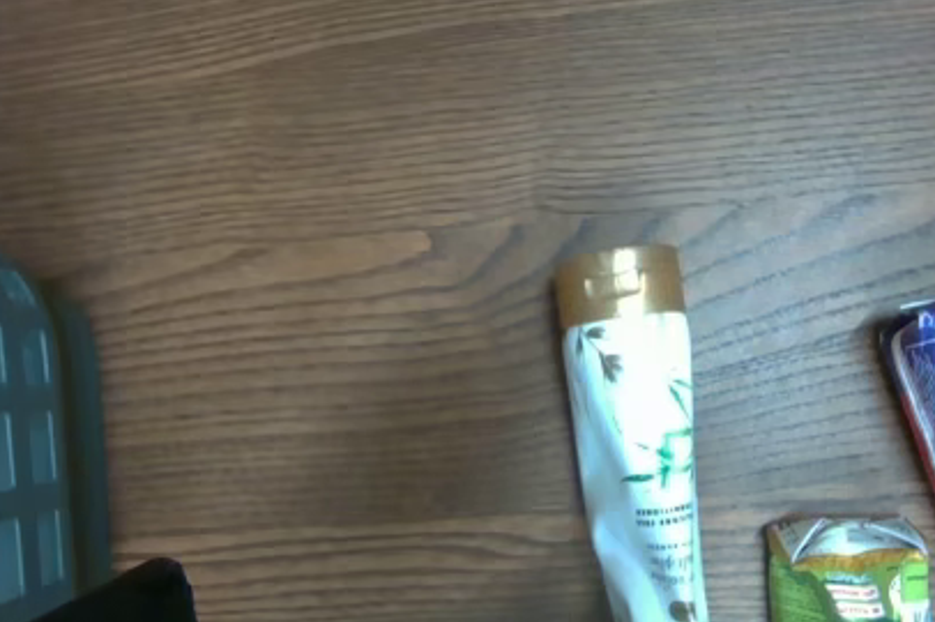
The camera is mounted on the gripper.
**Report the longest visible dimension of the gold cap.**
Approximately 1.8 inches

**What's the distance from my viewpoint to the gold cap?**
Approximately 10.5 inches

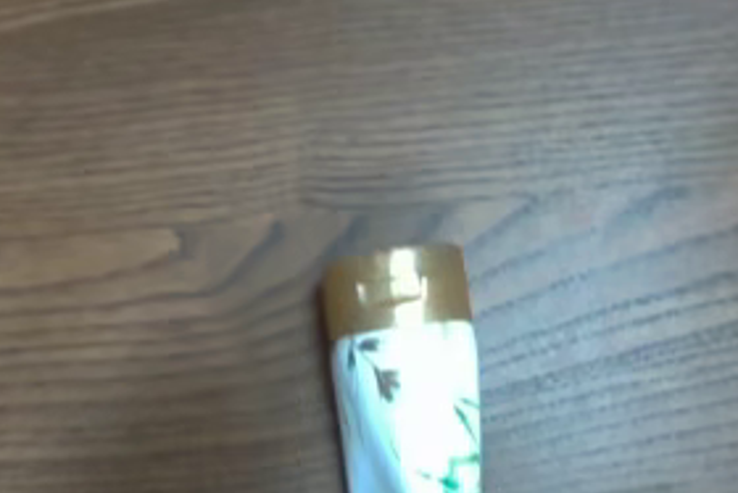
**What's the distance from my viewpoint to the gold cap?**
Approximately 10.5 inches

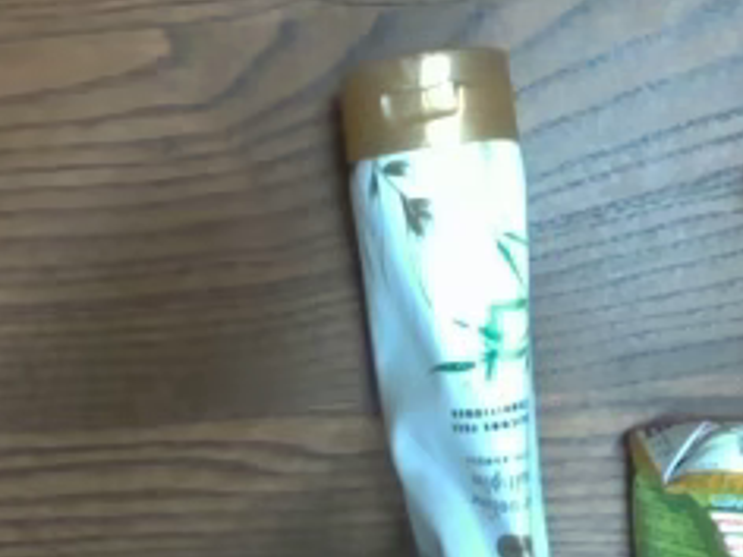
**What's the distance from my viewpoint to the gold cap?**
Approximately 10.5 inches

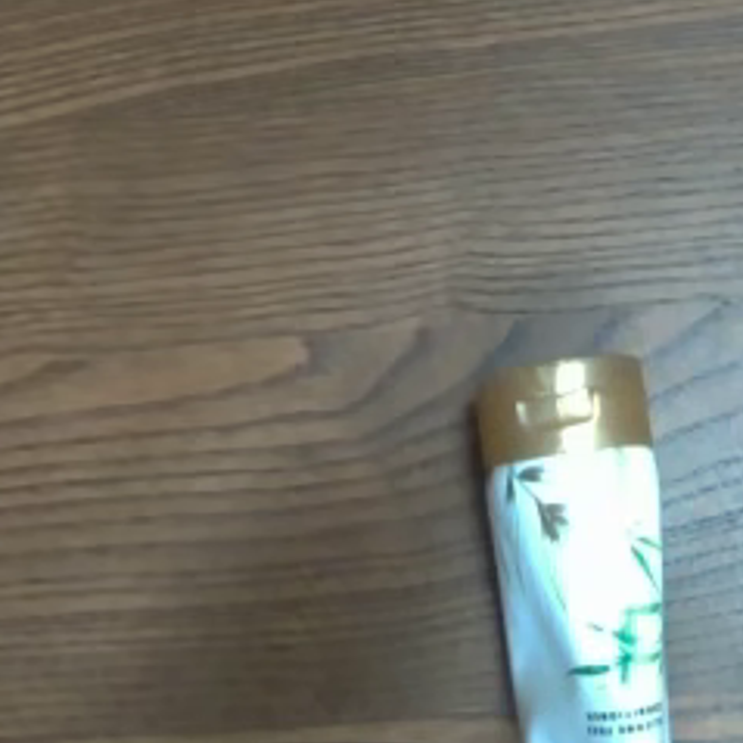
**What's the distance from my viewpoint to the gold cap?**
Approximately 10.5 inches

